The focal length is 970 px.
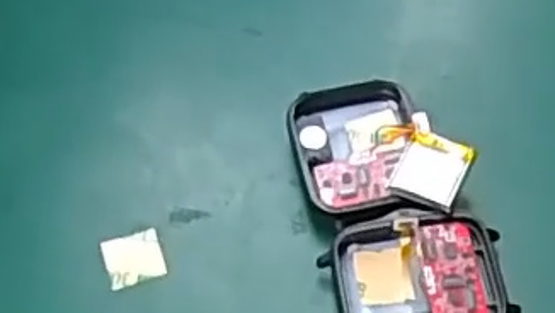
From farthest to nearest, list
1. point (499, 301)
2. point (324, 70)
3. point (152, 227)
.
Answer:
point (324, 70), point (152, 227), point (499, 301)

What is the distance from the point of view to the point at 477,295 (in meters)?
0.252

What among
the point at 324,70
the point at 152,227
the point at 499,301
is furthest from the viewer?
the point at 324,70

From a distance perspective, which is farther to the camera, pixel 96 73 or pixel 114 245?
pixel 96 73

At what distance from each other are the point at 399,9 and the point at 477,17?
2.6 centimetres

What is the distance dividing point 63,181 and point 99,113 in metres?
0.027

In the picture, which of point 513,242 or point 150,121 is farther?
point 150,121

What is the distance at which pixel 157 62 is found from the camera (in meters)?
0.319

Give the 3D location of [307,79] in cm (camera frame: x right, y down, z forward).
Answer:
(0.9, -2.4, 30.5)

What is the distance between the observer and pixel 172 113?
303mm

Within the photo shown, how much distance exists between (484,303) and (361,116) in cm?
7.0

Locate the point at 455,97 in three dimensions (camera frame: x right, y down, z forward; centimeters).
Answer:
(5.5, -1.8, 29.8)

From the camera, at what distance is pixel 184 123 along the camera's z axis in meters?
0.300

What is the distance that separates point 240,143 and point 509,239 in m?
0.084

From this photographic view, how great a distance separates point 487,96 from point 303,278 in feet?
0.274

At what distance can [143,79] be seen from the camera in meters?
0.315

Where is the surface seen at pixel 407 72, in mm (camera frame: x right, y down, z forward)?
(41, -27, 304)

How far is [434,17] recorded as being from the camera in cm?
31.7

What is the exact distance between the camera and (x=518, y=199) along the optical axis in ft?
0.907

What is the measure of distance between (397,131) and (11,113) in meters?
0.122

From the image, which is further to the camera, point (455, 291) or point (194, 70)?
point (194, 70)

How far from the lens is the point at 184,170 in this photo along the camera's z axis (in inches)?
11.34

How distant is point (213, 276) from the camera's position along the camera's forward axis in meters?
0.269
